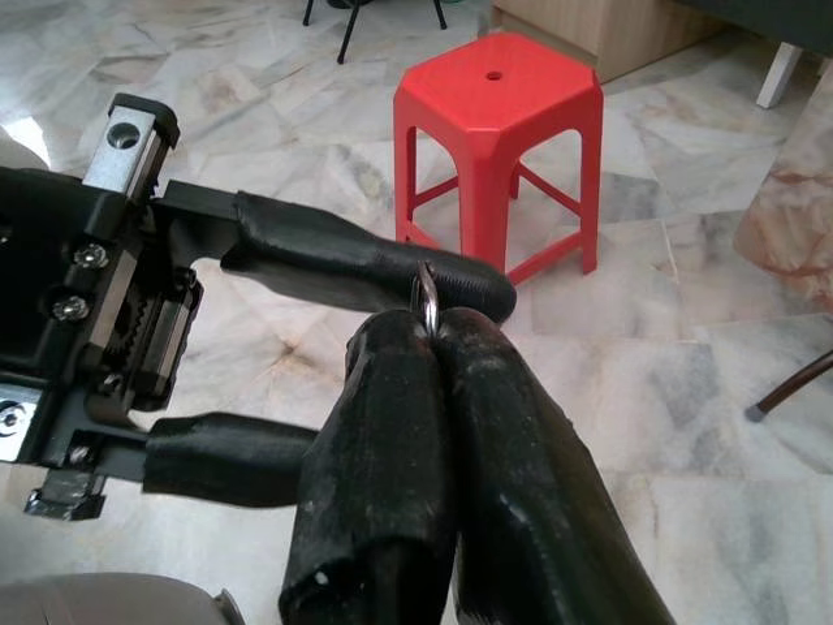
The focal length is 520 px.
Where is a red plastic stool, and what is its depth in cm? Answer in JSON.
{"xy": [499, 94], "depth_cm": 80.9}
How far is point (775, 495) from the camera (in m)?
0.80
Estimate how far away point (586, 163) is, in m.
0.91
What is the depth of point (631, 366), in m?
0.95
